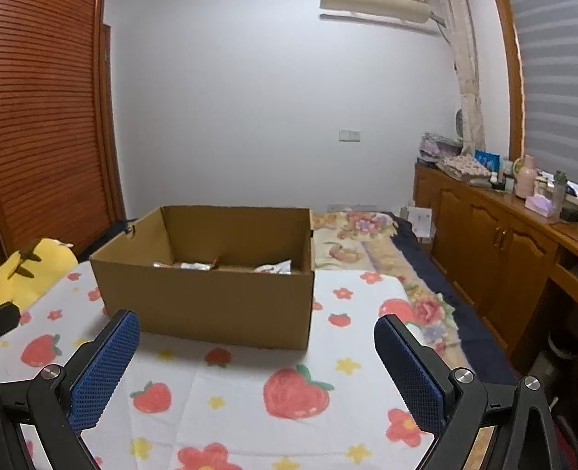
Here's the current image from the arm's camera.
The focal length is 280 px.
Looking at this photo, is the spot at pixel (198, 136) farther from the camera than the floral bedspread at (361, 235)? True or false? true
The spot at pixel (270, 42) closer than 1 m to the lens? True or false? false
What depth does the camera see the spot at pixel (318, 47) at? (in meters) 1.82 m, roughly.
How far into the scene is the spot at pixel (152, 121), counting from the camera? (in meters) Looks like 2.00 m.
Quick one: depth of the spot at pixel (143, 244)? (in meters) 0.46 m from the camera.
Could you estimate how far the spot at pixel (62, 125) is from the camera? (in meters) Maybe 0.82 m.
